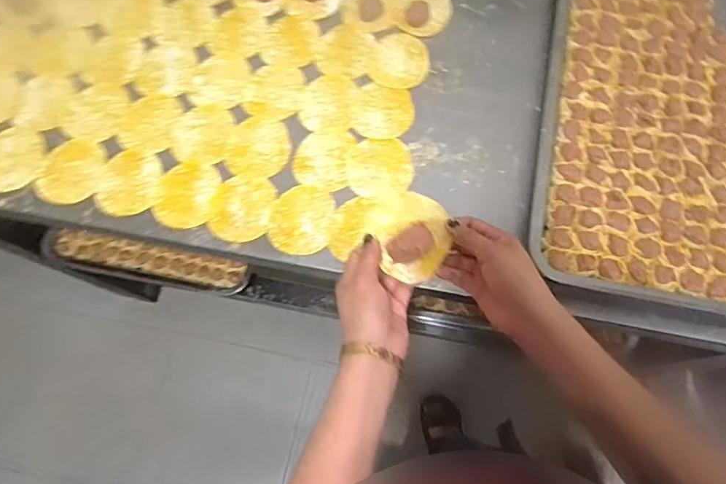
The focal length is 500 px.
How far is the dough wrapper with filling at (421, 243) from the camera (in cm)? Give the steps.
Endpoints: (413, 191), (413, 287)
Real span ≈ 9.0 cm
Span in pixels = 287 − 191 = 96 px
Depth = focal length × real span ÷ span in pixels = 500 × 9.0 ÷ 96 = 46.9 cm
